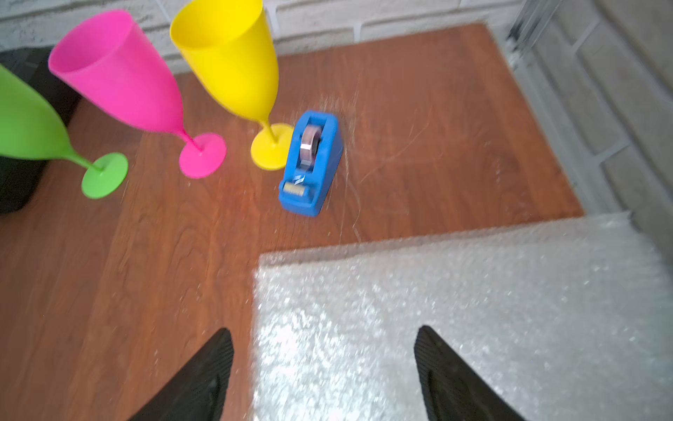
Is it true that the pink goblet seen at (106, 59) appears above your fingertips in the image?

Yes.

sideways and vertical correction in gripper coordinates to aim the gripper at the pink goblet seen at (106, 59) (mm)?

The sideways and vertical offset from the gripper's axis to the pink goblet seen at (106, 59) is 189 mm left and 104 mm up.

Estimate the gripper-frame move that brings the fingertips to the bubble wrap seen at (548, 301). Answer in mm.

Move the gripper 212 mm right, 89 mm down and 103 mm forward.

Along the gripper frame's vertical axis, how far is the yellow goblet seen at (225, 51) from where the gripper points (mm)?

It's 107 mm up in the gripper's frame.

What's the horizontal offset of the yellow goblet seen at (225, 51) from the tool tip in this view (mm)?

81 mm left or so.

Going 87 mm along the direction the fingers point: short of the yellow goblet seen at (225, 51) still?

yes

